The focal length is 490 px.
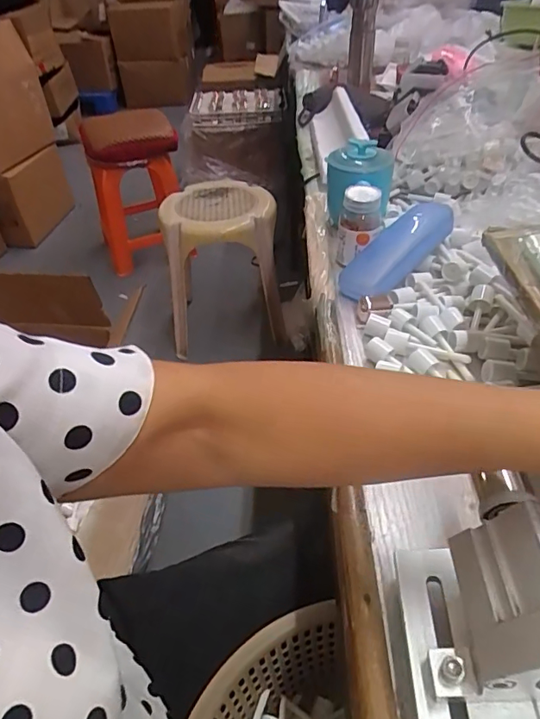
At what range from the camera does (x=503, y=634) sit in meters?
0.211

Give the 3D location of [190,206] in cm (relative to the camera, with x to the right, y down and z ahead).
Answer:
(-24.5, -47.0, 150.0)

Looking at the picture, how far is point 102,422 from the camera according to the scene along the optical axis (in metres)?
0.209

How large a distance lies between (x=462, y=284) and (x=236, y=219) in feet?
3.083

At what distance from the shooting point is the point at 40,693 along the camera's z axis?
173 mm

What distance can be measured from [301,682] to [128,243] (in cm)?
175.0

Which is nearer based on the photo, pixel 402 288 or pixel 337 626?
pixel 337 626

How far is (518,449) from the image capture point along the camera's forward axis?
0.207 metres

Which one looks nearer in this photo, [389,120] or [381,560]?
[381,560]

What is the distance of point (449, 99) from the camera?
641mm

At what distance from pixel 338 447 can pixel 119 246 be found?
190.3 centimetres

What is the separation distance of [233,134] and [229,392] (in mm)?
2779

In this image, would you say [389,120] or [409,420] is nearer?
[409,420]

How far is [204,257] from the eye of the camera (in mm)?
1965

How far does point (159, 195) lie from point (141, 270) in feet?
1.429

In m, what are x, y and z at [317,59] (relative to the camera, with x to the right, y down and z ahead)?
(0.170, -1.064, 1.735)

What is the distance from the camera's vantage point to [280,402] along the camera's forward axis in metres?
0.236

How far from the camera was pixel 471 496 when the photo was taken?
346mm

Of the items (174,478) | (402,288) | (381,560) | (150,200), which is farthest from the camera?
(150,200)

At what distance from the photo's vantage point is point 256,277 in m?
1.900

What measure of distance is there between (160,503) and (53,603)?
51.6cm

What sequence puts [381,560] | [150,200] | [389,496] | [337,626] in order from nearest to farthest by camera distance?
[381,560]
[389,496]
[337,626]
[150,200]

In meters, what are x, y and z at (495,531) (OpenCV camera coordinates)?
(0.109, 0.083, 0.236)
